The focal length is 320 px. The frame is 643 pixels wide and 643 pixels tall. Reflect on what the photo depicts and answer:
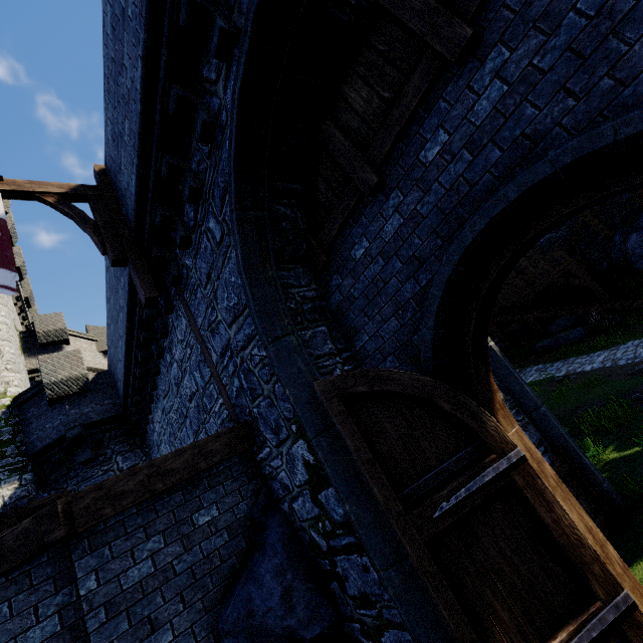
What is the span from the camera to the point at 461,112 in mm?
2900

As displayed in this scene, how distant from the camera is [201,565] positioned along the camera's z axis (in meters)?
4.32

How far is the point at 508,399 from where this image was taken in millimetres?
5652

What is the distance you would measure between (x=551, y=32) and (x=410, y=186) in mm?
1457

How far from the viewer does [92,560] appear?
3.90 m

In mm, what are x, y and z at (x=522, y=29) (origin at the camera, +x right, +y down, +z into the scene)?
(1547, -2241, 2469)

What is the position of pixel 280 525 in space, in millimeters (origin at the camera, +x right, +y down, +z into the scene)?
(-599, 3011, 4734)

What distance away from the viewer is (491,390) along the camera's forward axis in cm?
345

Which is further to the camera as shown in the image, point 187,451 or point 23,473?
point 23,473

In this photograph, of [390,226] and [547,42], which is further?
[390,226]

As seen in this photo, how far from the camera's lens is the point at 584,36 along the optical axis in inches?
87.6

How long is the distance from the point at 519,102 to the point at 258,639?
6232mm

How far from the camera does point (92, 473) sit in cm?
1198

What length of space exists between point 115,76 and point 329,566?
8546 mm

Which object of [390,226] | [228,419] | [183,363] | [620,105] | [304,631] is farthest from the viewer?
[183,363]

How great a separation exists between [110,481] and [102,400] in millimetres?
10963

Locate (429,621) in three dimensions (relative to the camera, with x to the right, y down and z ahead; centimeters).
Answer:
(95, 264, 283)

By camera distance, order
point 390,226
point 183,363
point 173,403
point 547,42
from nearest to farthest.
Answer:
point 547,42 → point 390,226 → point 183,363 → point 173,403

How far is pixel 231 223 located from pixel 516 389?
17.9 ft

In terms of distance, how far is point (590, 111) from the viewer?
227 centimetres

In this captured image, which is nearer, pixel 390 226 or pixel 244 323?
pixel 390 226

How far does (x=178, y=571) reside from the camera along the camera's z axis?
418cm

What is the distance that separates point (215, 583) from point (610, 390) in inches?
467
